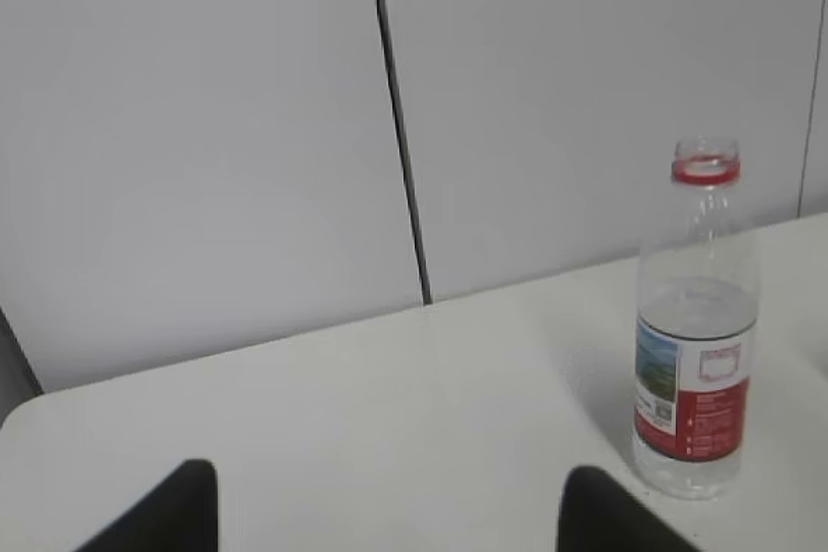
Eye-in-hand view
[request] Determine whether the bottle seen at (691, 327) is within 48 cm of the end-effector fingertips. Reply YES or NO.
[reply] YES
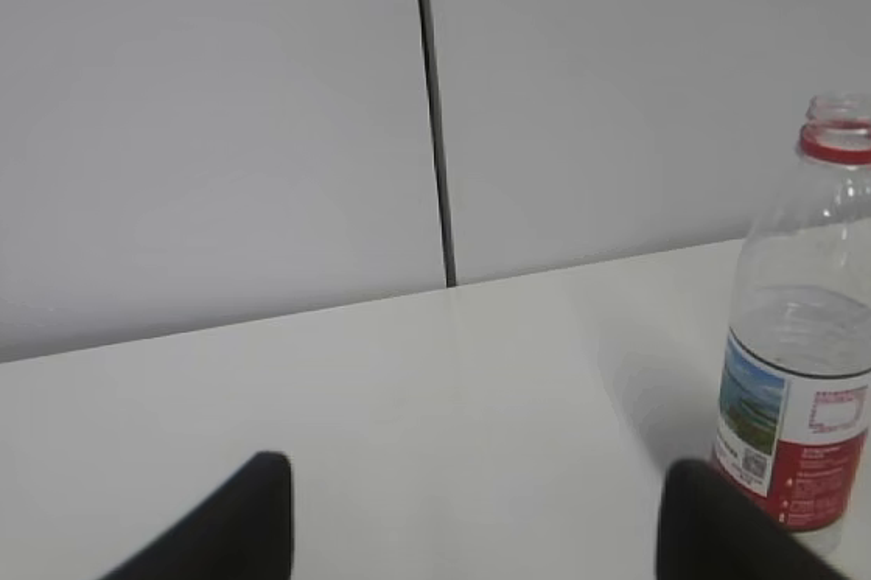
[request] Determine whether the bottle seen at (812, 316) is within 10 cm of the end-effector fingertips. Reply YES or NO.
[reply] NO
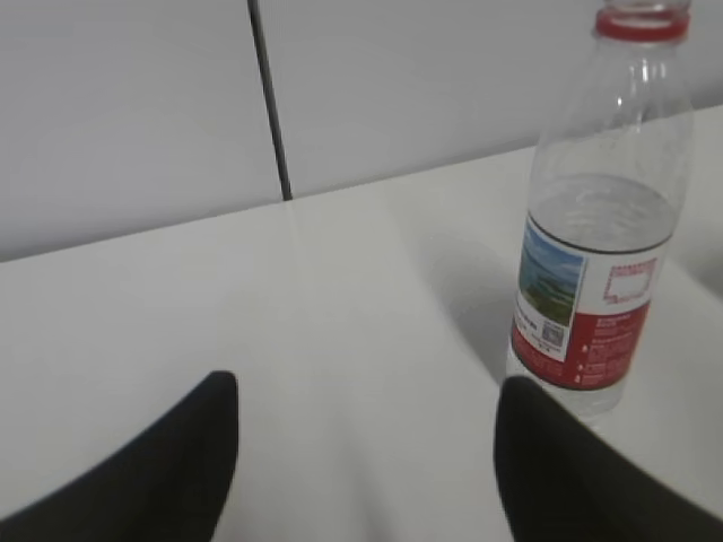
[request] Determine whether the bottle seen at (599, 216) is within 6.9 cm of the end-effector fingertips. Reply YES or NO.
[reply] NO
